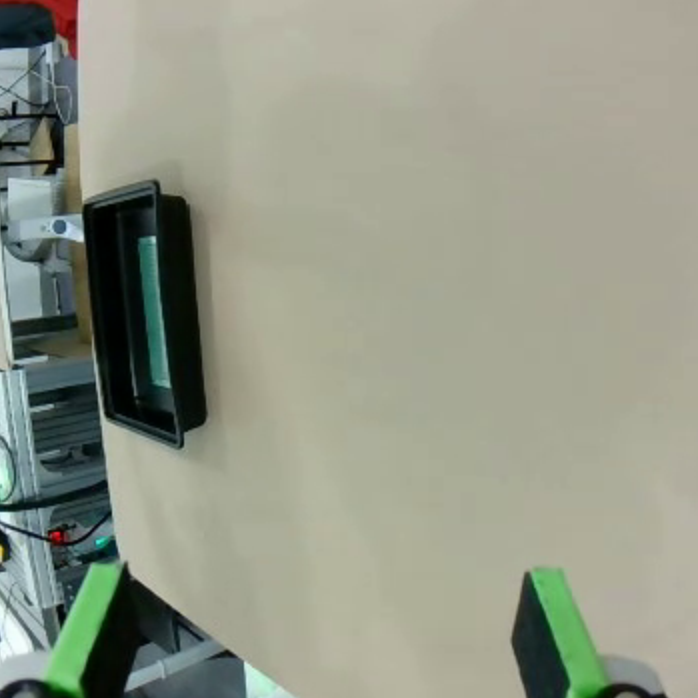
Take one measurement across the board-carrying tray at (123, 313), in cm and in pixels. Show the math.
Actual size ≈ 18.7 cm
Edges: (134, 185), (155, 438)
Size in pixels = √((155 - 134)² + (438 - 185)²) = 254 px
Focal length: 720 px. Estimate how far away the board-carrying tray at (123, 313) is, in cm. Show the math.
Distance from the camera = focal length × actual size / size in pixels = 720 × 18.7 / 254 = 53.0 cm
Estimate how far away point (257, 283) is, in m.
0.444
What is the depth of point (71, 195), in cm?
192.2
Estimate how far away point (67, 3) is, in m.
2.398
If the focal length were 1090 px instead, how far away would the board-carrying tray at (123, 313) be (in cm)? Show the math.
Distance from the camera = focal length × actual size / size in pixels = 1090 × 18.7 / 254 = 80.2 cm
